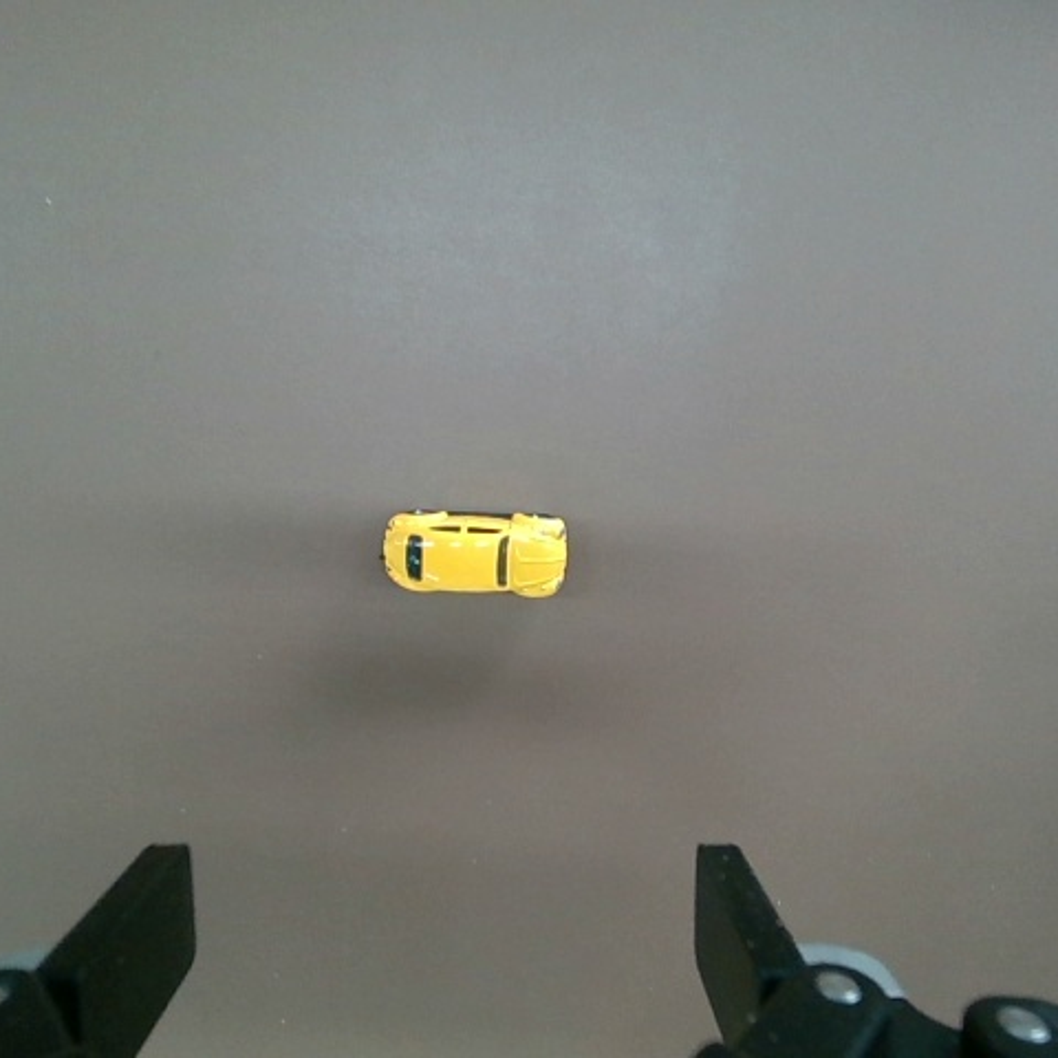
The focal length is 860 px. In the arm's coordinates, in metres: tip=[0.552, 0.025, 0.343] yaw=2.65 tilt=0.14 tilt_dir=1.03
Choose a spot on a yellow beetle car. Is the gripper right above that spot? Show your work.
Yellow beetle car: pixel (437, 549)
Going straight down, the gripper lands at: (484, 522)
Gap right in the image ≈ -0.026 m
Gap up in the image ≈ -0.011 m
Image right, in the arm's axes = (cos(yaw), sin(yaw)) = (cos(2.65), sin(2.65)) = (-0.882, 0.472)
Image up, in the arm's axes = (-sin(yaw), cos(yaw)) = (-0.472, -0.882)
Move = gap right × image right + gap up × image up = -0.026 × (-0.882, 0.472) + (-0.011) × (-0.472, -0.882) = (0.028, -0.003) m
Target = tip + move = (0.552, 0.025) + (0.028, -0.003) = (0.580, 0.022) m
Length of the move = √(0.028² + (-0.003)²) = 0.028 m
Lined up (within 0.02 m)? 0.028 ≥ 0.02, so no
